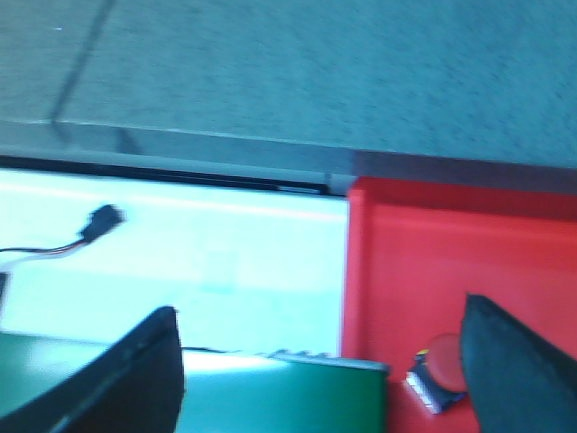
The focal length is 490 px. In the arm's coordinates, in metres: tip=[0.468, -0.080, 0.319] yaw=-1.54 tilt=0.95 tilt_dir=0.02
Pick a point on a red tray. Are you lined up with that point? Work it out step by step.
Red tray: at (554, 256)
Where the gripper would land, going straight down: below the image
Offset right in the image ~ 0.207 m
Offset up in the image ~ 0.168 m
Image right, in the arm's axes = (cos(yaw), sin(yaw)) = (cos(-1.54), sin(-1.54)) = (0.031, -1.000)
Image up, in the arm's axes = (-sin(yaw), cos(yaw)) = (1.000, 0.031)
Move = offset right * image right + offset up * image up = 0.207 * (0.031, -1.000) + 0.168 * (1.000, 0.031) = (0.174, -0.202) m
Goal = tip + move = (0.468, -0.080) + (0.174, -0.202) = (0.642, -0.282) m
Distance to move = sqrt(0.174**2 + (-0.202)**2) = 0.267 m
Lined up (within 0.02 m)? 0.267 >= 0.02, so no
